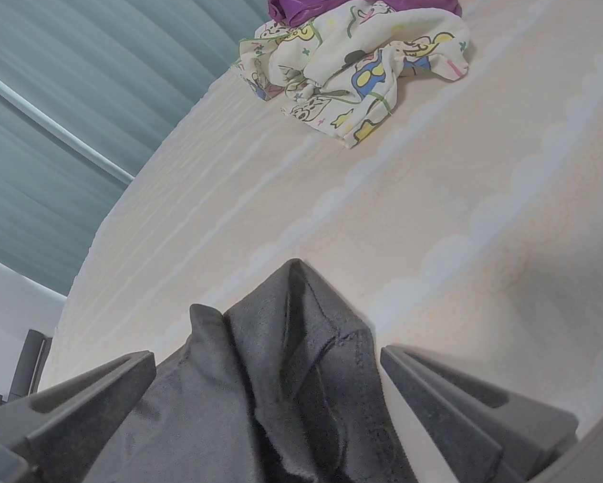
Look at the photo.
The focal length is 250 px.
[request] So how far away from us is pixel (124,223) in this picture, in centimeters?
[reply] Maybe 61.9 centimeters.
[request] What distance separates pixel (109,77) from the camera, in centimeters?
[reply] Approximately 94.4 centimeters.
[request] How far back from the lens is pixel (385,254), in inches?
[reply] I'd say 4.8 inches.
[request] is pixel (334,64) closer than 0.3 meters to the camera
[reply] Yep.
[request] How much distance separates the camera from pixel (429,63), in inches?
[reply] Maybe 5.5 inches.
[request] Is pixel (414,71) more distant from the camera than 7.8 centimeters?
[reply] Yep.
